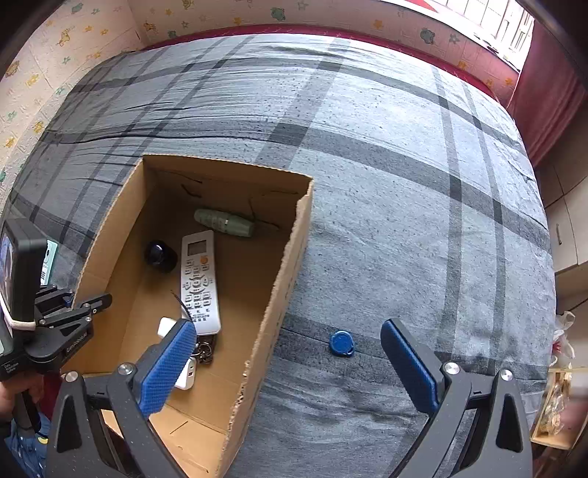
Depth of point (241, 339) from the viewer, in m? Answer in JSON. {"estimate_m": 0.254}
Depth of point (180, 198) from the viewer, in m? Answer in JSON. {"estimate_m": 0.297}
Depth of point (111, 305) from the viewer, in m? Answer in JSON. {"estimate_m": 0.222}
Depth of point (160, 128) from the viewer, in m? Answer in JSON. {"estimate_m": 0.393}
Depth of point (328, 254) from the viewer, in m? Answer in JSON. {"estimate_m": 0.282}
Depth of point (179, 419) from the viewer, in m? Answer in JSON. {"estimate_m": 0.203}
